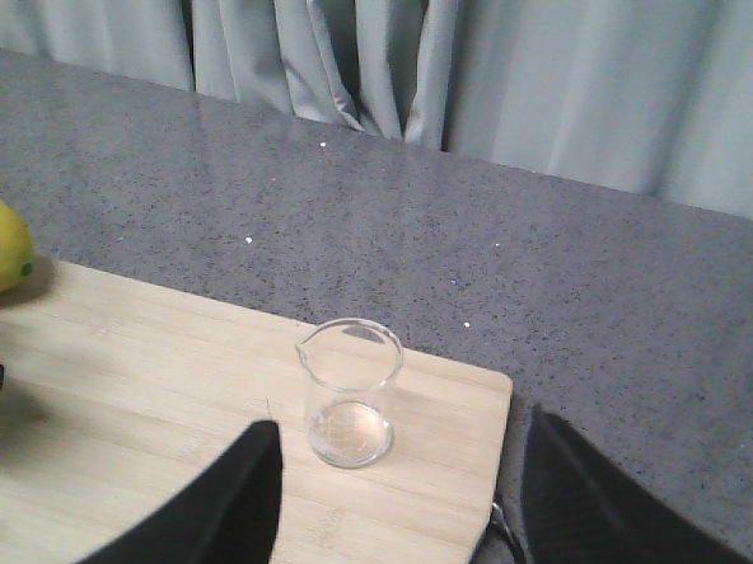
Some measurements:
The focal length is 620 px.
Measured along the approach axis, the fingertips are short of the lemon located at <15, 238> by 0.256 m.
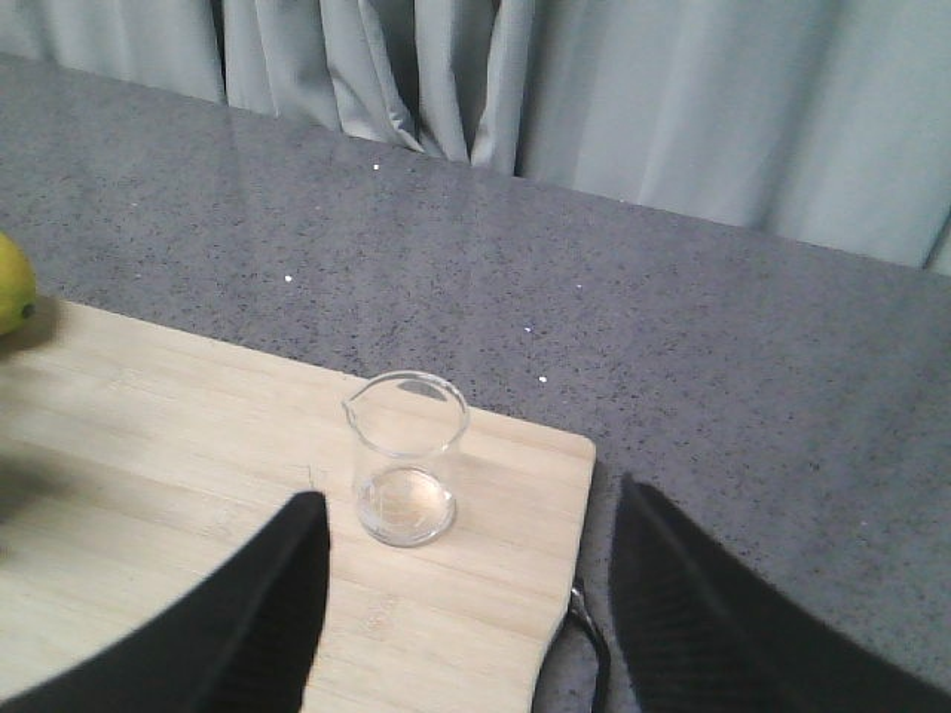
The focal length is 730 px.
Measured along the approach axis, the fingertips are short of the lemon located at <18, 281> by 0.256 m.
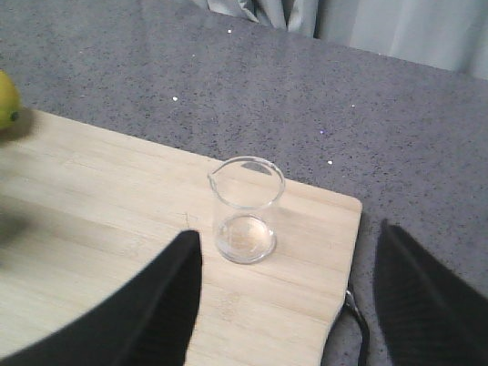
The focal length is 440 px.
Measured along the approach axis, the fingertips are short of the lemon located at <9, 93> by 0.259 m.
